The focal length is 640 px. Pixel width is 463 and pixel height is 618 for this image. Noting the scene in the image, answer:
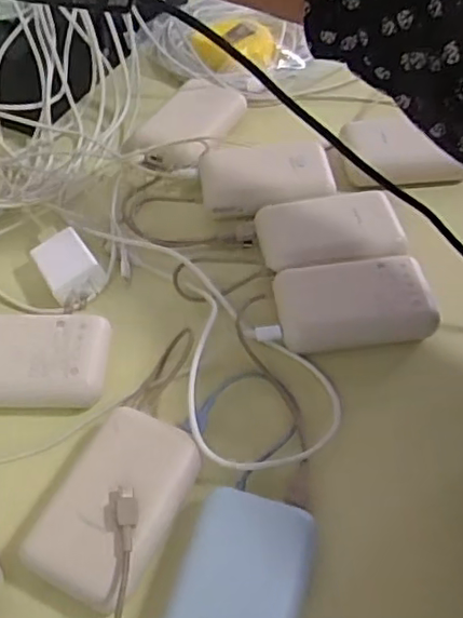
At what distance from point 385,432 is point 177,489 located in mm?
135

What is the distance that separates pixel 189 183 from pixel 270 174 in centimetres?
6.9

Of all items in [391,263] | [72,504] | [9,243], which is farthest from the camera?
[9,243]

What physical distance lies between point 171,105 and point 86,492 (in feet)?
1.14

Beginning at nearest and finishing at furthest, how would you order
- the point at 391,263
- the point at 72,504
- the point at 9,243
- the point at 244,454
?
the point at 72,504
the point at 244,454
the point at 391,263
the point at 9,243

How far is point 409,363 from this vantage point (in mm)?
417

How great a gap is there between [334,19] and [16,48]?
0.29 metres

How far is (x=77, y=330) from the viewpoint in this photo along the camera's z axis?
407mm

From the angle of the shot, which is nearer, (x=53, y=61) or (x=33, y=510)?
(x=33, y=510)

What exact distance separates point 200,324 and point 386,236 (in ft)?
0.48

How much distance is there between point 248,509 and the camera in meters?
0.34

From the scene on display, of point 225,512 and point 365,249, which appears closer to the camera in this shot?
point 225,512

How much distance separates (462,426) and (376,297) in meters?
0.10

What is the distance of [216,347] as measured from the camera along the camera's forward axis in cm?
42.9

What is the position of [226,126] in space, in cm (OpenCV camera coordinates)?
(-0.5, -15.2, 53.6)

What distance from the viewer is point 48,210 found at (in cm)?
48.9

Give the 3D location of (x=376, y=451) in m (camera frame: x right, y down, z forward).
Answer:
(0.088, 0.086, 0.386)

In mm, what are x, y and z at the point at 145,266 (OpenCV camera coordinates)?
(-63, -31, 467)

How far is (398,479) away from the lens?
375 mm

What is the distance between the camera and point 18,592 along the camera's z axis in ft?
1.10

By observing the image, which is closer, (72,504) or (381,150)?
(72,504)

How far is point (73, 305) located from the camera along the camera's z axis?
1.478 feet

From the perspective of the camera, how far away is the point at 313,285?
433mm
